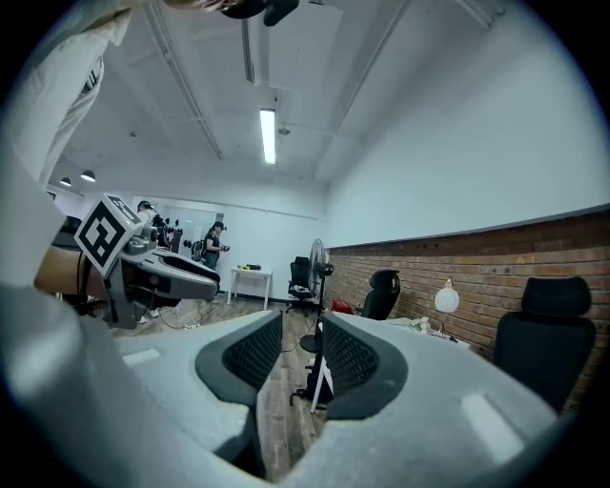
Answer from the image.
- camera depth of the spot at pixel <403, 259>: 1.2 m
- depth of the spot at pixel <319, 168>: 3.1 m
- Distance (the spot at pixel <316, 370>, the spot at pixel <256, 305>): 2.2 m
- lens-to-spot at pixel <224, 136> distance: 2.6 m
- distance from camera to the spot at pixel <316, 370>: 0.9 m
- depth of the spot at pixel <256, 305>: 2.9 m
